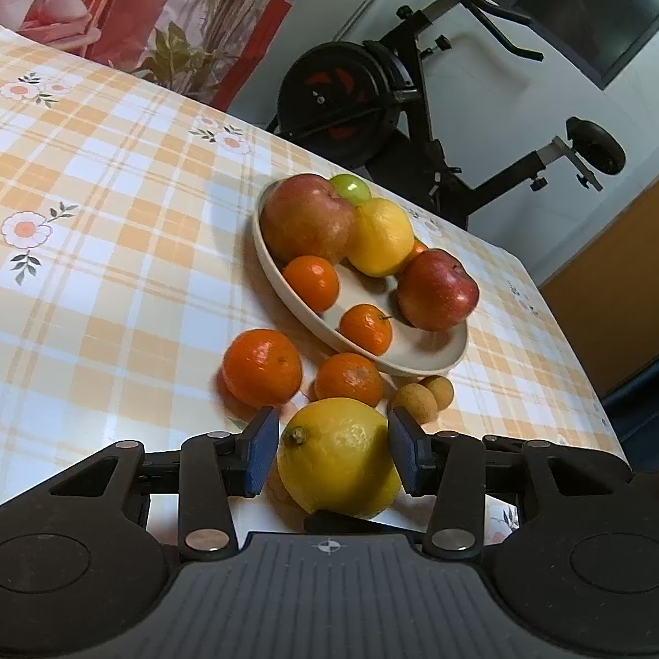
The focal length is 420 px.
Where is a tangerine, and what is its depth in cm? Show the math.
Position in the image: (262, 364)
Opposite edges: (222, 372), (300, 363)
Span in the image = √((300 - 222)² + (372 - 363)²) = 79 px
True span ≈ 3.8 cm
Distance = focal length × true span / span in the image = 420 × 3.8 / 79 = 20.2 cm
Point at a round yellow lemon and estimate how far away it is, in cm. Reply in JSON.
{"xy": [333, 458], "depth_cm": 14.4}
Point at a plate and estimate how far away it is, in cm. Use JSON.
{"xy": [417, 352], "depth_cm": 31.1}
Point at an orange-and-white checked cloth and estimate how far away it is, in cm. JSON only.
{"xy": [76, 271], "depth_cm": 19.1}
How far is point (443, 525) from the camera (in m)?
0.062
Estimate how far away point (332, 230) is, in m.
0.259
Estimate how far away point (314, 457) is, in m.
0.146
